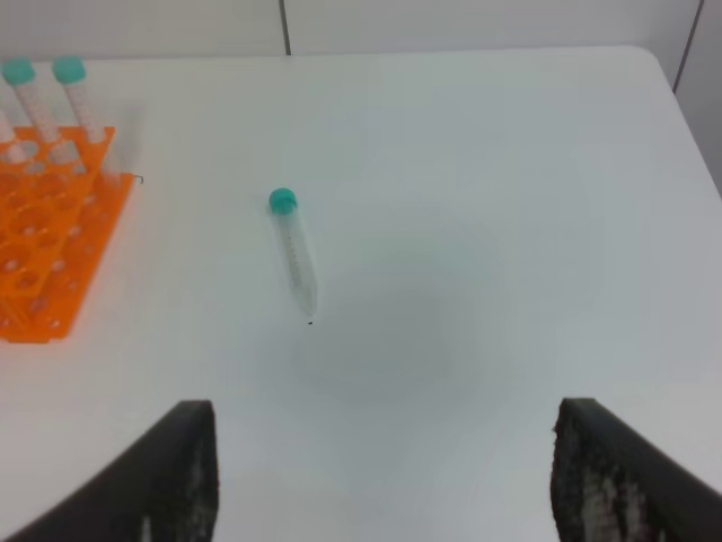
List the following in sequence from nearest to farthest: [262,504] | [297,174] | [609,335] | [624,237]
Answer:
1. [262,504]
2. [609,335]
3. [624,237]
4. [297,174]

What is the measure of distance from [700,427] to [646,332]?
71mm

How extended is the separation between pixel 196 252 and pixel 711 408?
0.367 meters

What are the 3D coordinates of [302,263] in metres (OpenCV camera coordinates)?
(-0.042, -0.009, 0.509)

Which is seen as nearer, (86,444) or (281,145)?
(86,444)

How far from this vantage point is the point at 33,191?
0.492 meters

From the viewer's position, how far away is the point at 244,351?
457 mm

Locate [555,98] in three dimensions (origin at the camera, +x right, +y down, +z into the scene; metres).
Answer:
(0.182, -0.164, 0.634)

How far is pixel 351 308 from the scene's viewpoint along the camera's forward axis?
47.8 centimetres

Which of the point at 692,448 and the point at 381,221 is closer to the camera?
the point at 692,448

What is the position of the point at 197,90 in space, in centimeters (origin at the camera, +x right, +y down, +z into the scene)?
(-15.8, -18.1, 67.0)

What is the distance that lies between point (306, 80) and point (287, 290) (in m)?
0.273

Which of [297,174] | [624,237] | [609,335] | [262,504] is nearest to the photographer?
[262,504]

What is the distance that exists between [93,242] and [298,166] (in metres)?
0.178

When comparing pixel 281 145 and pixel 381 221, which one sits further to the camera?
pixel 281 145

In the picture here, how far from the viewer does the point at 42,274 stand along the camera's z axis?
1.448 feet

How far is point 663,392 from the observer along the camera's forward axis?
42.3 centimetres

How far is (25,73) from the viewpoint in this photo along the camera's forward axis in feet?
1.599

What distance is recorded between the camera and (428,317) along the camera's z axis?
0.469 meters

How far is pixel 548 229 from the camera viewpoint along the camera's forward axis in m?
0.521

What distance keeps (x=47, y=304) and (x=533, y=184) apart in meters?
0.376

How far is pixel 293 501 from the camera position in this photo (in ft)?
1.265
